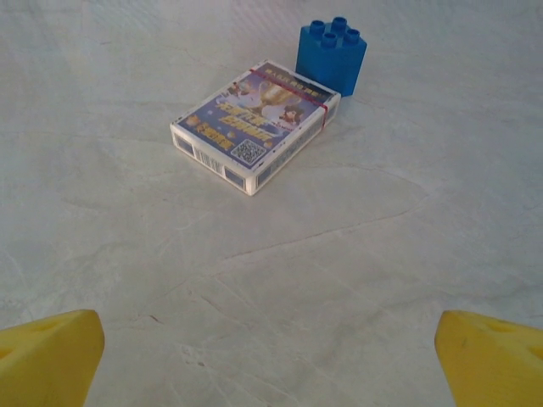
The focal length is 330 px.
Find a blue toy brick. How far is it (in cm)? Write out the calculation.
Location: (331, 55)
Opposite edges: (299, 43), (361, 62)
Span in the image = √((361 - 299)² + (62 - 43)²) = 65 px
True span ≈ 4.4 cm
Depth = focal length × true span / span in the image = 330 × 4.4 / 65 = 22.3 cm
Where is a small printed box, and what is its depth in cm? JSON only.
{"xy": [255, 127], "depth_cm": 18.6}
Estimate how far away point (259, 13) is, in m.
0.302
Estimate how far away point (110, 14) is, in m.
0.289
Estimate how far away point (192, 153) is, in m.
0.188
